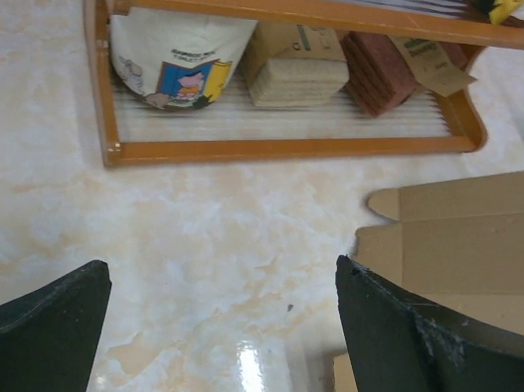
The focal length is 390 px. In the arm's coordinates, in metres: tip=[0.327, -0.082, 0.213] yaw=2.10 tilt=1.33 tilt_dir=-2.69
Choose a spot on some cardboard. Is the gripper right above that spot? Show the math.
Cardboard: at (472, 222)
Going straight down, the gripper lands at: (145, 340)
Error right in the image ≈ 0.292 m
Error up in the image ≈ 0.112 m
Image right, in the arm's axes = (cos(yaw), sin(yaw)) = (cos(2.10), sin(2.10)) = (-0.505, 0.863)
Image up, in the arm's axes = (-sin(yaw), cos(yaw)) = (-0.863, -0.505)
Move = error right · image right + error up · image up = 0.292 · (-0.505, 0.863) + 0.112 · (-0.863, -0.505) = (-0.244, 0.195) m
Target = tip + move = (0.327, -0.082) + (-0.244, 0.195) = (0.083, 0.113) m
Length of the move = √((-0.244)² + 0.195²) = 0.312 m
Lined up (within 0.02 m)? 0.312 ≥ 0.02, so no
